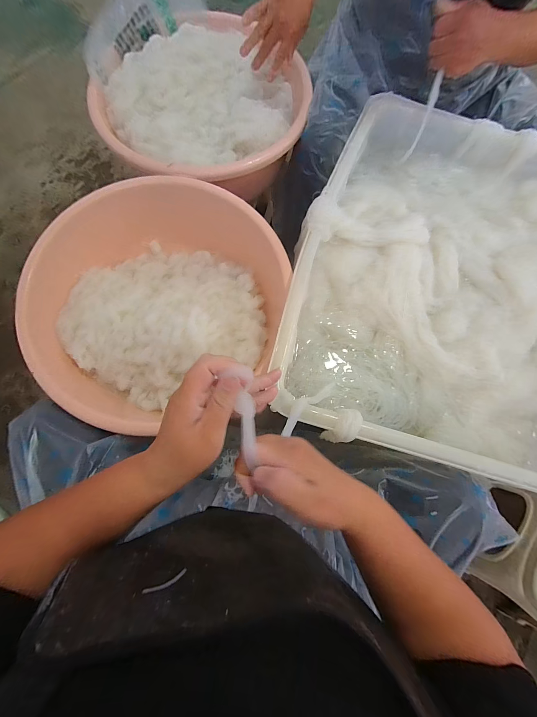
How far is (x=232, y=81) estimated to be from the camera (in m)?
0.641

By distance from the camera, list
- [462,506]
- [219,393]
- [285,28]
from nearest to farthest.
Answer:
[219,393]
[462,506]
[285,28]

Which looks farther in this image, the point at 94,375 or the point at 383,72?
the point at 383,72

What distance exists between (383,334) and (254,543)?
0.401m

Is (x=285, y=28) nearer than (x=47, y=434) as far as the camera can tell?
No

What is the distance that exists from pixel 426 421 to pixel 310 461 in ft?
1.083

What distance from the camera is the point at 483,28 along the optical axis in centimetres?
45.3

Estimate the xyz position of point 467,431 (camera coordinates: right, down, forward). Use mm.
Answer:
(335, 123, 481)

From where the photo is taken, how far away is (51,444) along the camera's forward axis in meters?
0.428

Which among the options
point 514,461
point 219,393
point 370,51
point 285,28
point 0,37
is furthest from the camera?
point 0,37

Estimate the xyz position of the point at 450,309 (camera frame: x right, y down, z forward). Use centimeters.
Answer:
(33.7, -9.1, 53.1)

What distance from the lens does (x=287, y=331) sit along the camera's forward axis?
461 mm

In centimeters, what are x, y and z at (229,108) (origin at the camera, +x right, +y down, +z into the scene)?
(-8.3, -53.0, 60.8)

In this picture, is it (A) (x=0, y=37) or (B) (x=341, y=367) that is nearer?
(B) (x=341, y=367)

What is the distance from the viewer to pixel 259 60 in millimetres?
557

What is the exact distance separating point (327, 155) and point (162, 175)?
0.337 m

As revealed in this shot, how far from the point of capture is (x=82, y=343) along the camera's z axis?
0.520 meters

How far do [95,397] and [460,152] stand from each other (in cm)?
89.5

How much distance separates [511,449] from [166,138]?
0.858 meters

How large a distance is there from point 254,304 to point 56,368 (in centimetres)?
38.6

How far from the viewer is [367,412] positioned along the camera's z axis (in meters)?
0.496

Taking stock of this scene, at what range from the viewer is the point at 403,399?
49.5 centimetres

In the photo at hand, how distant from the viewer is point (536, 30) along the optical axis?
1.560 feet
